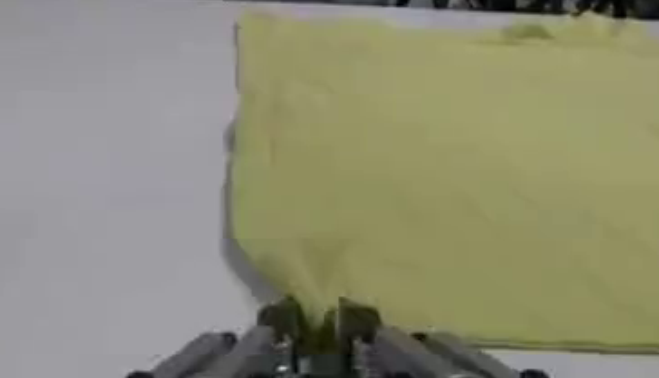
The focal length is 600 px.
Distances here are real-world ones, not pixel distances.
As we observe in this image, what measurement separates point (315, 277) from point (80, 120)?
19.8 cm

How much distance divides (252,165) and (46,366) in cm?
15.9

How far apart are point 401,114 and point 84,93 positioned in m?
0.217

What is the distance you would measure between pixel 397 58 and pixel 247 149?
0.212m

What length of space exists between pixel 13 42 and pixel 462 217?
1.243 ft

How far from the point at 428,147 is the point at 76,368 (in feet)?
0.801

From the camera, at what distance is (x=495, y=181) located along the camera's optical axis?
35.0 cm

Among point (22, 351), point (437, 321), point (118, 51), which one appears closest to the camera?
point (22, 351)

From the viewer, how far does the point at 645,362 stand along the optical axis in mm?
244

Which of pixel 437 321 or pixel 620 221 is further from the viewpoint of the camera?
pixel 620 221

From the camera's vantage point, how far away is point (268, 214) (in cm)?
29.3

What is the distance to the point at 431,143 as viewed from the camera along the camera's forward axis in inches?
14.99

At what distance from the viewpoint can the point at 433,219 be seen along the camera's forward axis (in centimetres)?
31.0

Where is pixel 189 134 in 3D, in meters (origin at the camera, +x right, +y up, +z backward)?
(-0.086, 0.033, -0.358)

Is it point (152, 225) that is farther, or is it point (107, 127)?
point (107, 127)

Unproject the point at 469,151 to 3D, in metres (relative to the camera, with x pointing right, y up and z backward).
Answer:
(0.086, 0.024, -0.379)

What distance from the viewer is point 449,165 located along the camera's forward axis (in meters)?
0.361

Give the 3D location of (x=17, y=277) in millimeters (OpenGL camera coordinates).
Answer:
(-128, -36, -236)

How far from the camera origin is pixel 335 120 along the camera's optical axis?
1.289ft

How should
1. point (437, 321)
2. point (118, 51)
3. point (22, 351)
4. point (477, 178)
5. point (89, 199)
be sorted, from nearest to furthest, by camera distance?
point (22, 351) < point (437, 321) < point (89, 199) < point (477, 178) < point (118, 51)

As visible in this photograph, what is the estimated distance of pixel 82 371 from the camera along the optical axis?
7.93 inches

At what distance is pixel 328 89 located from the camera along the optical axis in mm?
435

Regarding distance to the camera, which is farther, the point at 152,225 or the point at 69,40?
the point at 69,40
